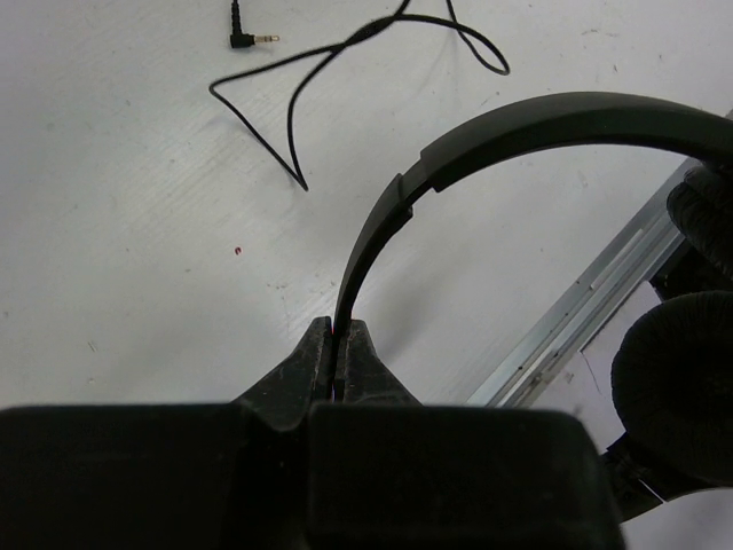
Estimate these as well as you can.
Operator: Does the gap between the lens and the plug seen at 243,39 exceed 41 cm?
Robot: No.
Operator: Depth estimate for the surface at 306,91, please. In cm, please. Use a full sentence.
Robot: From where the picture was taken, the surface at 306,91 is about 28.3 cm away.
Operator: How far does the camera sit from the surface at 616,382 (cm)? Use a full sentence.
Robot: Along the camera's viewing axis, the surface at 616,382 is 17.6 cm out.
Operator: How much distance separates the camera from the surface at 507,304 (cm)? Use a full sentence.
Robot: The distance between the lens and the surface at 507,304 is 33.9 cm.
